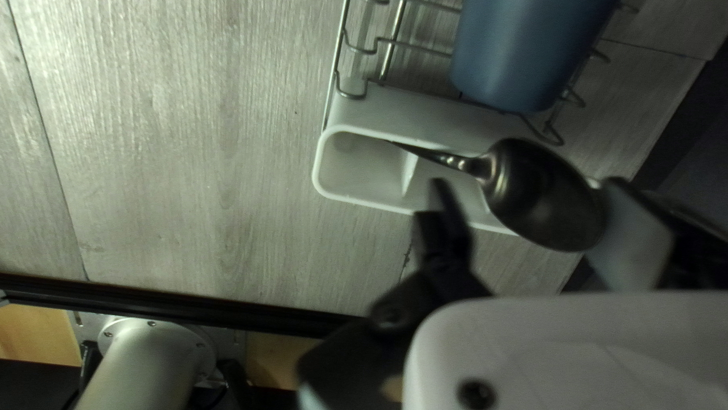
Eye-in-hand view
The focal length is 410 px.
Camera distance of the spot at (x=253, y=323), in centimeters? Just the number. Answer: 42.3
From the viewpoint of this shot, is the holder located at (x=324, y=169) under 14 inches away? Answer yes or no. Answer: Yes.
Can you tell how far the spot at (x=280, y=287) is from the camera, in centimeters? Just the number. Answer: 41.3
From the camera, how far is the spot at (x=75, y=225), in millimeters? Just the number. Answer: 371
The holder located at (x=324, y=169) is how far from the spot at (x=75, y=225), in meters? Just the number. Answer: 0.285
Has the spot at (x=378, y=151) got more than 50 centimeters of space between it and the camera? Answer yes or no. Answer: No.
